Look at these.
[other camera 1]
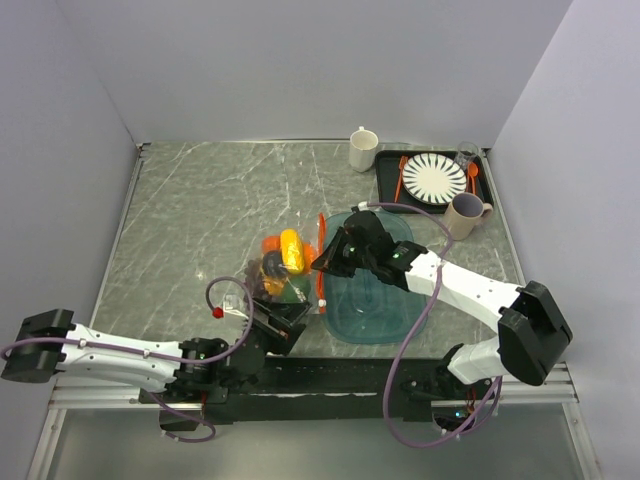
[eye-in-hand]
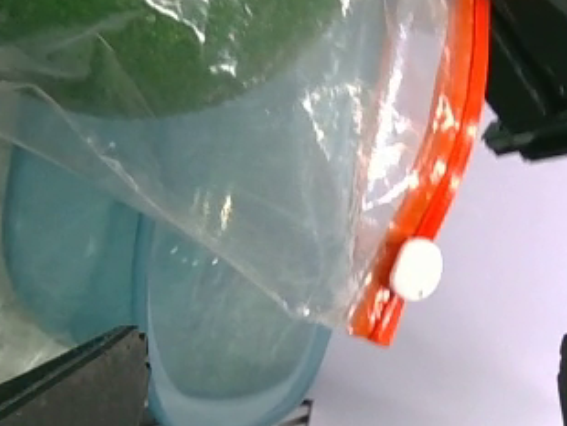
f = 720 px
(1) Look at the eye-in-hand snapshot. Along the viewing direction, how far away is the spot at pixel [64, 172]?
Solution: 11.7 inches
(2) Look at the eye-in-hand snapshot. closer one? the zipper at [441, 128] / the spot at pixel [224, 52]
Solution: the spot at pixel [224, 52]
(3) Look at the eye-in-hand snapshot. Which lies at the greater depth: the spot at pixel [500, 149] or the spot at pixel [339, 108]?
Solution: the spot at pixel [500, 149]
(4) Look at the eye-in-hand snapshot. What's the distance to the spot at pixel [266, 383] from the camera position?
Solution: 13.3 inches
